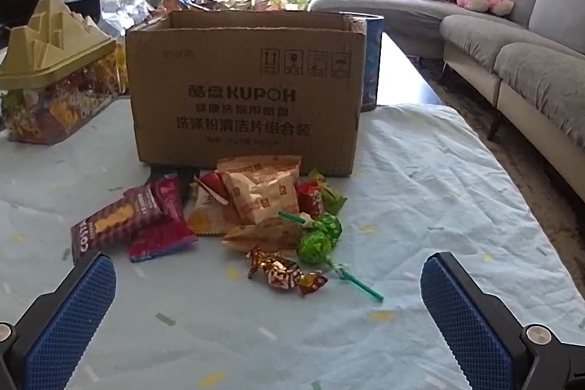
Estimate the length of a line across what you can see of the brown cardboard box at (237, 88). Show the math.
True size ≈ 22.5 cm
Endpoints: (130, 82), (360, 96)
Apparent size = √((360 − 130)² + (96 − 82)²) = 230 px
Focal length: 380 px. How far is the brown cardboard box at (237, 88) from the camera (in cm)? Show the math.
Depth = focal length × true size ÷ apparent size = 380 × 22.5 ÷ 230 = 37.2 cm
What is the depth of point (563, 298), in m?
0.208
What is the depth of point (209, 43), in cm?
33.0
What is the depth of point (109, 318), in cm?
22.0
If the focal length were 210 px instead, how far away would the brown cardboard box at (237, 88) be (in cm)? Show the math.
Depth = focal length × true size ÷ apparent size = 210 × 22.5 ÷ 230 = 20.5 cm
